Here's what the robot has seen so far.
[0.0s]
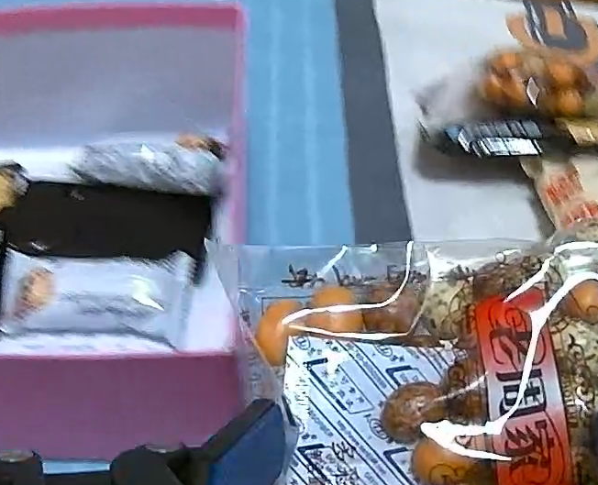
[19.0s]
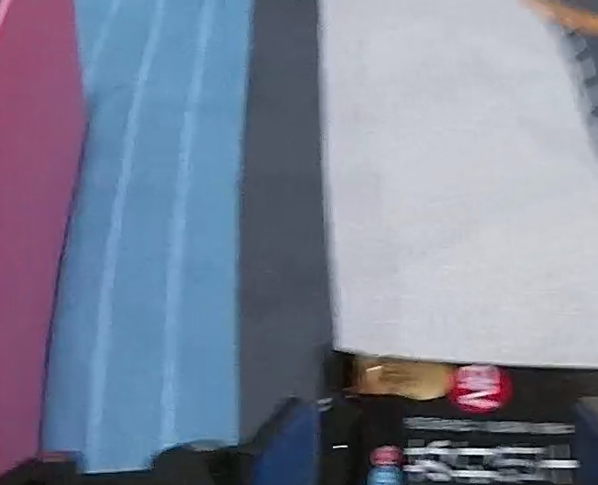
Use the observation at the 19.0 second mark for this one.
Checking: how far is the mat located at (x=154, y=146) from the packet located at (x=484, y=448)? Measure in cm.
That's roughly 16.7cm.
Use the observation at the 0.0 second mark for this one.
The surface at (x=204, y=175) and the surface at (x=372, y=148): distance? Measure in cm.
Roughly 11.8cm in a straight line.
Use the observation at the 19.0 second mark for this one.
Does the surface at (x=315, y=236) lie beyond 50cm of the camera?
No
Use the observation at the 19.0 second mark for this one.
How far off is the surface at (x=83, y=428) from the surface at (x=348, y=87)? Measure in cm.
They're about 17.6cm apart.
